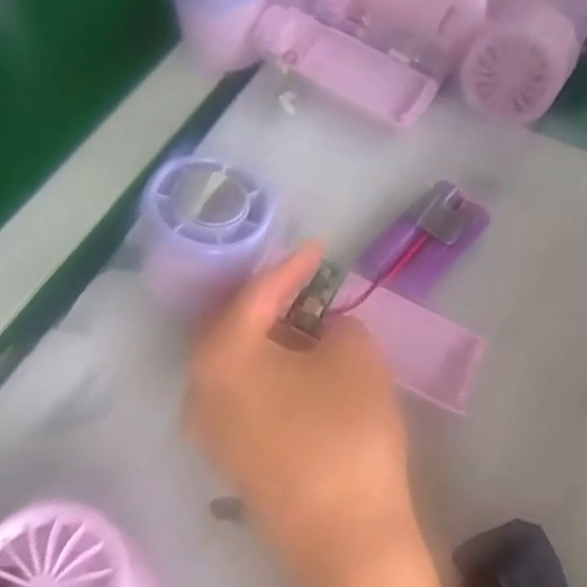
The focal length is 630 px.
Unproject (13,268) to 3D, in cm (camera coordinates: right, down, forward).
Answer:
(-14.4, -1.3, 33.1)

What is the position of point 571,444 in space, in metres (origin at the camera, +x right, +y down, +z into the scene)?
(0.124, 0.067, 0.276)

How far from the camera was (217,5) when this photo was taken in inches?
14.34

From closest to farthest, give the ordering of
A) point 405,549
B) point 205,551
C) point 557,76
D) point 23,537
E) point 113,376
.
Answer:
1. point 405,549
2. point 23,537
3. point 205,551
4. point 113,376
5. point 557,76

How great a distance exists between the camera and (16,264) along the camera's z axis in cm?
33.3

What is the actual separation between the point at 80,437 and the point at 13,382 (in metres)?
0.05

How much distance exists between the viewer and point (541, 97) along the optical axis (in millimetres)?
350

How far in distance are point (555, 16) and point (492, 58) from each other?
5.0 cm

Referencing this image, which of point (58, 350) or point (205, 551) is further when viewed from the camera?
point (58, 350)

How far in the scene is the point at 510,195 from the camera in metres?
0.35

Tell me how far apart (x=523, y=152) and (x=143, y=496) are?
0.27 m

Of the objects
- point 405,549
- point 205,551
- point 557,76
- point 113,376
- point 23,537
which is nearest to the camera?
point 405,549

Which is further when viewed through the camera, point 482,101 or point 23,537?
point 482,101

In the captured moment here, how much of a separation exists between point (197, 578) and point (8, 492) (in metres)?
0.08

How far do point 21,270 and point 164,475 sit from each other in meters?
0.14

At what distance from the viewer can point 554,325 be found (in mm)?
302

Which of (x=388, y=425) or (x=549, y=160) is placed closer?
(x=388, y=425)

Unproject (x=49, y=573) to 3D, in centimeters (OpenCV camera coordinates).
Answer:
(-7.6, 8.8, 20.0)

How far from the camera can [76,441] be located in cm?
26.9

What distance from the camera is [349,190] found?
14.33 inches

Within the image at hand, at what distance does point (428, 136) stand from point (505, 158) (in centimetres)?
4.5

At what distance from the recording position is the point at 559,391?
0.29 metres

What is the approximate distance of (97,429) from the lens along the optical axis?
0.27 metres
